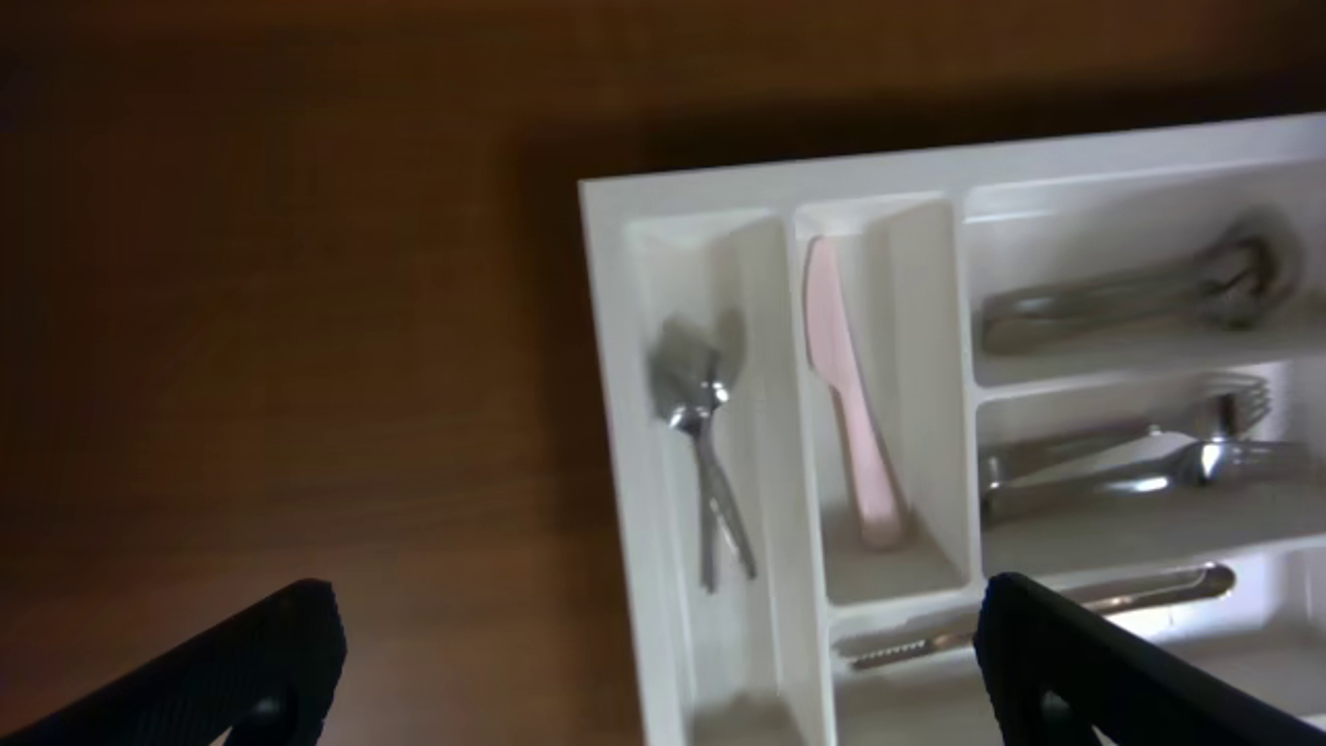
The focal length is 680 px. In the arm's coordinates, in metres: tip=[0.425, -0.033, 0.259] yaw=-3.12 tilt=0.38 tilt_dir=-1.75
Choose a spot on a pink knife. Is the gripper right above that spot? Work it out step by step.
Pink knife: pixel (825, 309)
Going straight down, the gripper lands at: (623, 405)
Error right in the image ≈ 0.109 m
Error up in the image ≈ 0.048 m
Image right, in the arm's axes = (cos(yaw), sin(yaw)) = (cos(-3.12), sin(-3.12)) = (-1.000, -0.022)
Image up, in the arm's axes = (-sin(yaw), cos(yaw)) = (0.022, -1.000)
Move = error right × image right + error up × image up = 0.109 × (-1.000, -0.022) + 0.048 × (0.022, -1.000) = (-0.108, -0.050) m
New position = tip + move = (0.425, -0.033) + (-0.108, -0.050) = (0.317, -0.083) m
Distance to move = √((-0.108)² + (-0.050)²) = 0.119 m
Lined up (within 0.02 m)? 0.119 ≥ 0.02, so no
